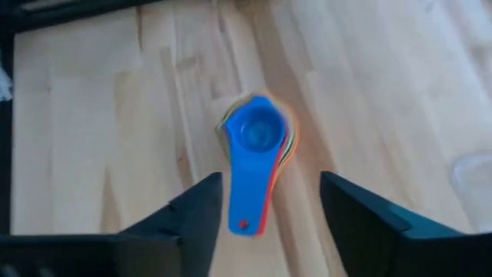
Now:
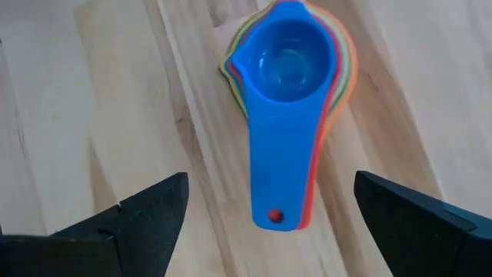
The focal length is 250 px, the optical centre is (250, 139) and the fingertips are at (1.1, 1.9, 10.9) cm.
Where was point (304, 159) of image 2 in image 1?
[264, 187]
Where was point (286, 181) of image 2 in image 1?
[252, 201]
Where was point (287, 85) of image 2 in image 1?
[257, 143]
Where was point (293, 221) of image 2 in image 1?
[254, 228]
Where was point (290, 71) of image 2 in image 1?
[258, 135]
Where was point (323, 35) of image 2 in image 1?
[279, 116]
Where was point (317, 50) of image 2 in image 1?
[275, 125]
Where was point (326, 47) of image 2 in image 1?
[280, 123]
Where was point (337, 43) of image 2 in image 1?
[287, 121]
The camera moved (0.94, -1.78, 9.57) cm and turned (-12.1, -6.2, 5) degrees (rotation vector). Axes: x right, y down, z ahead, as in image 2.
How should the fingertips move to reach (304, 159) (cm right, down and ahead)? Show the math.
In image 1: (264, 187)
Lens distortion: small
With the camera's turn undone = (264, 187) rotated by (12.1, 6.2, -5) degrees = (293, 131)
Parallax in y = 131 - 159 = -28 px
Pixels from centre = 131 - 139 = -8 px
Depth = (focal length * move down - pixels from centre * move ahead) / parallax = (250 * (-1.78) - (-8) * 9.57) / (-28) = (-445 - (-76.56)) / (-28) = -368.44 / (-28) = 13.2 cm
Right of the camera = (x - centre x) * depth / focal length = (304 - 250) * 13.2 / 250 = 2.9 cm
Down from the camera = (y - centre y) * depth / focal length = (159 - 139) * 13.2 / 250 = 1.1 cm
Offset = (right, down, depth) - fingertips = (2.9, 1.1, 13.2) - (1.1, 1.9, 10.9) = (1.8, -0.8, 2.3) cm
Between the fingers? no
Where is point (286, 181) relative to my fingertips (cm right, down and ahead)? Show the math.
In image 1: (252, 201)
Lens distortion: small
With the camera's turn undone = (252, 201) rotated by (12.1, 6.2, -5) degrees = (282, 146)
Parallax in y = 146 - 181 = -35 px
Pixels from centre = 146 - 139 = 7 px
Depth = (focal length * move down - pixels from centre * move ahead) / parallax = (250 * (-1.78) - 7 * 9.57) / (-35) = (-445 - 66.99) / (-35) = -511.99 / (-35) = 14.6 cm
Right of the camera = (x - centre x) * depth / focal length = (286 - 250) * 14.6 / 250 = 2.1 cm
Down from the camera = (y - centre y) * depth / focal length = (181 - 139) * 14.6 / 250 = 2.5 cm
Offset = (right, down, depth) - fingertips = (2.1, 2.5, 14.6) - (1.1, 1.9, 10.9) = (1.0, 0.6, 3.7) cm
Between the fingers? no
